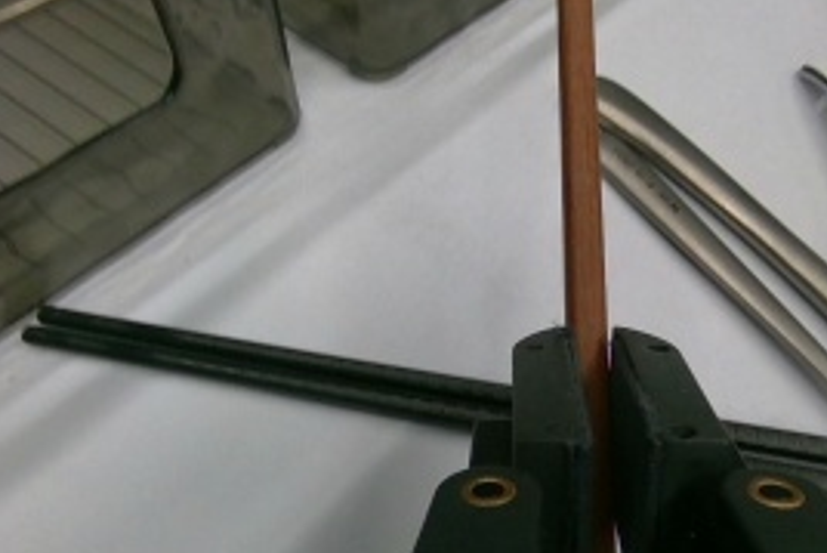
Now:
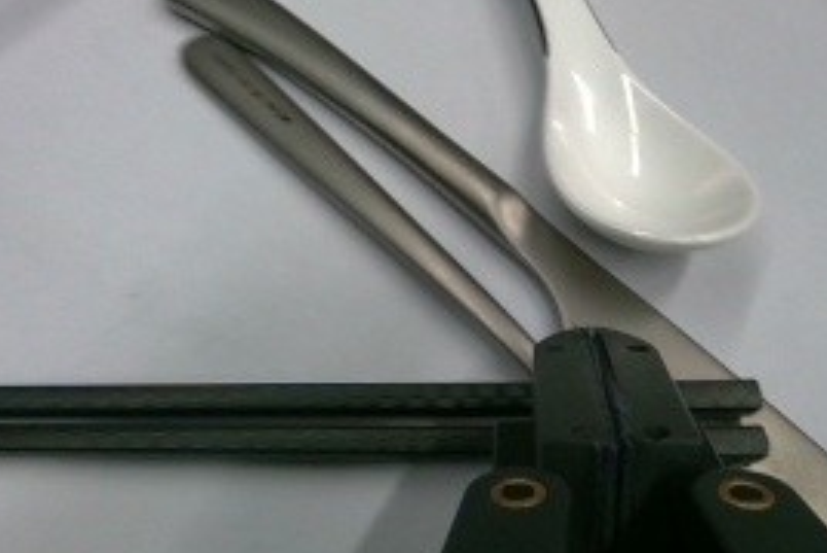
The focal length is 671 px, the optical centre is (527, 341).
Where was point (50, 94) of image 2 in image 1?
[496, 165]
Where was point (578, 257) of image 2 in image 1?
out of view
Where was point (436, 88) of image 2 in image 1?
[778, 196]
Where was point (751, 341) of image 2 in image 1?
out of view
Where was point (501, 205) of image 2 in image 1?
out of view
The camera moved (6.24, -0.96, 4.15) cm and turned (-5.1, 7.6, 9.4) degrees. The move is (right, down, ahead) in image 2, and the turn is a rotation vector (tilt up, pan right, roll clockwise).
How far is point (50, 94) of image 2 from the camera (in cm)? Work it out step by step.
Match in image 1: (496, 165)
Lens distortion: small
With the camera's turn undone = (496, 165) rotated by (5.1, -7.6, -9.4) degrees = (369, 111)
Shift in x = 369 - 50 = 319 px
Pixels from centre = 369 - 527 = -158 px
Depth = (focal length · move right - pixels from centre · move ahead) / shift = (671 · 6.24 - (-158) · 4.15) / 319 = (4187.04 - (-655.7)) / 319 = 4842.74 / 319 = 15.2 cm
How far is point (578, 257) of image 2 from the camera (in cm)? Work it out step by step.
Match in image 1: out of view, so can't triangulate
Depth by eye ≈ 14.0 cm
